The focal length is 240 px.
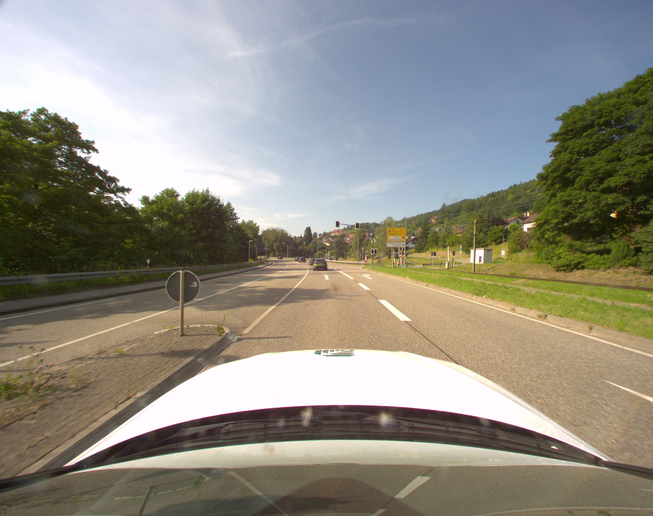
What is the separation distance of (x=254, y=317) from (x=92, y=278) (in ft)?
35.7

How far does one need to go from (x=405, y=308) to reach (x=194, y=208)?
102 ft

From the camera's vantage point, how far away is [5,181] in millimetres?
11001

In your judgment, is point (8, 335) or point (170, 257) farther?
point (170, 257)

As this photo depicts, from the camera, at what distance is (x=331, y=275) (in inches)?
823

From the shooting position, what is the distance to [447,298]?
9031 millimetres

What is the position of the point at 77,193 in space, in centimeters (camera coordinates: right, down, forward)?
(-1721, -423, 1661)

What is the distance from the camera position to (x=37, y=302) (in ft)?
27.8

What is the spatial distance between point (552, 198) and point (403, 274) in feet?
80.1

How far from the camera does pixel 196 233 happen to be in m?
31.3

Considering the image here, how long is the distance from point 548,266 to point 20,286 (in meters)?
42.3

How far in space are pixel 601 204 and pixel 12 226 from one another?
4274cm

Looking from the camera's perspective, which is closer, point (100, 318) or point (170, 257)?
point (100, 318)

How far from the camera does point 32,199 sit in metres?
15.5

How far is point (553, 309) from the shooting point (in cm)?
598

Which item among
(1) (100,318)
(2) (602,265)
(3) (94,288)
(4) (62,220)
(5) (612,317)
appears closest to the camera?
(5) (612,317)

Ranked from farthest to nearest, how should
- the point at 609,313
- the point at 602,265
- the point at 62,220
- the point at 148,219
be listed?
the point at 602,265 → the point at 148,219 → the point at 62,220 → the point at 609,313

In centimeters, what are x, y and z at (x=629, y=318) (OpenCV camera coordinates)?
(615, 126, 503)

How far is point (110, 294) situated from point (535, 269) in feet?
129

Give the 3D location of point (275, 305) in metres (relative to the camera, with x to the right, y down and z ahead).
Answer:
(-1.76, 1.55, 7.81)

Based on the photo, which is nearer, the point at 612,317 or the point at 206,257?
the point at 612,317

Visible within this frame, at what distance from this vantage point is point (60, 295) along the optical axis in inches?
389

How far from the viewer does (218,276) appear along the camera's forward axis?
21381 millimetres
